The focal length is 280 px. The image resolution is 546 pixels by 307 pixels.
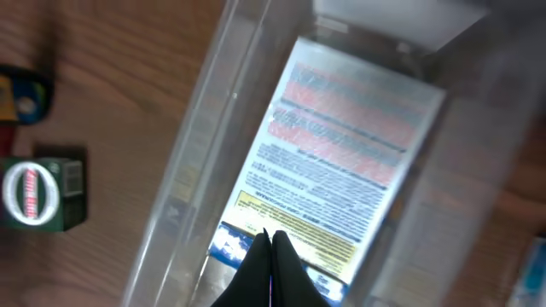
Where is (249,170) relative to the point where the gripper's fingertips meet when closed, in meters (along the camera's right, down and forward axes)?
(-0.015, -0.022, 0.105)

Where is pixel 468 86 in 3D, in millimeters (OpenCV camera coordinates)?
(143, -48, 198)

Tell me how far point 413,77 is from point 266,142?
0.118m

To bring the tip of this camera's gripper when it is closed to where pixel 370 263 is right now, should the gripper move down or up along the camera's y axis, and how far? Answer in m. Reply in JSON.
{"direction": "down", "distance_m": 0.053}

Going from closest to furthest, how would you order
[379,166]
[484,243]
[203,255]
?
[379,166], [484,243], [203,255]

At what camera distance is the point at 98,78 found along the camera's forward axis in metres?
0.251

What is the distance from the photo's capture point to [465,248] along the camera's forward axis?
0.669ft

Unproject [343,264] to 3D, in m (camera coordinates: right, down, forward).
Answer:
(0.050, 0.077, 0.189)

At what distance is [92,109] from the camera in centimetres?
25.4

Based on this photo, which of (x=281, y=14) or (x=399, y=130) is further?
(x=281, y=14)

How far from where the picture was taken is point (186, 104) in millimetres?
237

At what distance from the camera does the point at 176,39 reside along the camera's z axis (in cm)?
23.6

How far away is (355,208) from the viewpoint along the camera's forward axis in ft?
0.602

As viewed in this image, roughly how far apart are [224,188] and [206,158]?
0.030m

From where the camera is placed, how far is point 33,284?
276mm

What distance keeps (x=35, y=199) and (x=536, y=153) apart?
1.302 feet

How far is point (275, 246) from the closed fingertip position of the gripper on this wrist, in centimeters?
1.6

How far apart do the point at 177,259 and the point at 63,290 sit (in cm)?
13.0

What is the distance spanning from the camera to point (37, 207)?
0.240 m

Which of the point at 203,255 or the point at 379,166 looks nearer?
the point at 379,166

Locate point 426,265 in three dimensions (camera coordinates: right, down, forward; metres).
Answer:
(0.119, 0.087, 0.209)

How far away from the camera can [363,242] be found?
0.607 feet

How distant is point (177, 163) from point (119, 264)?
0.374 feet

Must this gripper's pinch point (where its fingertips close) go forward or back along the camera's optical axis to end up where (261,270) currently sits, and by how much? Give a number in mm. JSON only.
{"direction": "back", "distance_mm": 28}

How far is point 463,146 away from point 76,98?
1.085 ft

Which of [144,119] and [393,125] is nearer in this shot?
[393,125]

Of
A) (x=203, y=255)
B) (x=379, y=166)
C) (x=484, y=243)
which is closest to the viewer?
(x=379, y=166)
